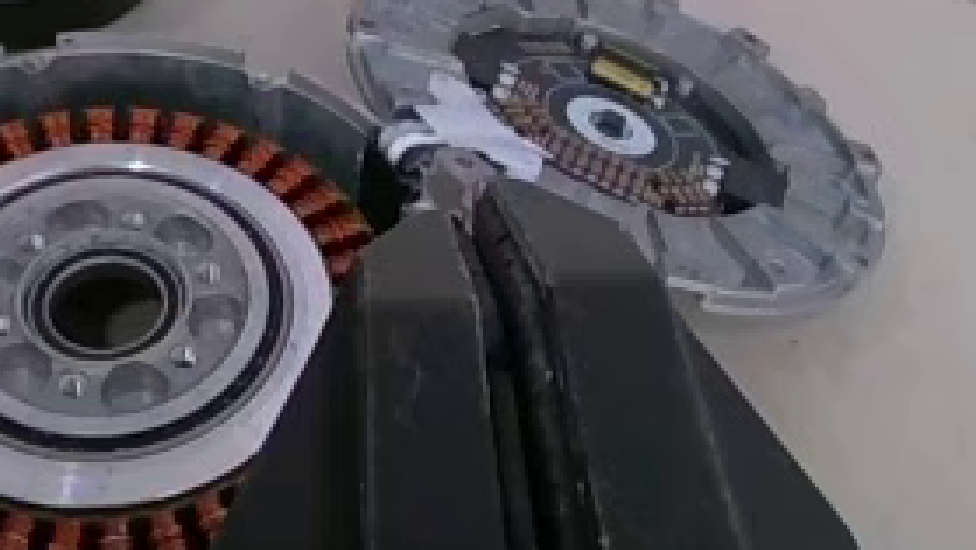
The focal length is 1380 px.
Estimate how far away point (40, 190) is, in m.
0.189
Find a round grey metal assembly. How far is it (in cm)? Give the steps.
Position in the image: (568, 78)
Opposite edges: (358, 4), (882, 238)
Apparent size = √((882 - 358)² + (238 - 4)²) = 574 px
True size ≈ 8.8 cm
Distance from the camera = focal length × true size / apparent size = 1380 × 8.8 / 574 = 21.2 cm
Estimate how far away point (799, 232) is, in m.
0.205
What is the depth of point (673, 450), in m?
0.066
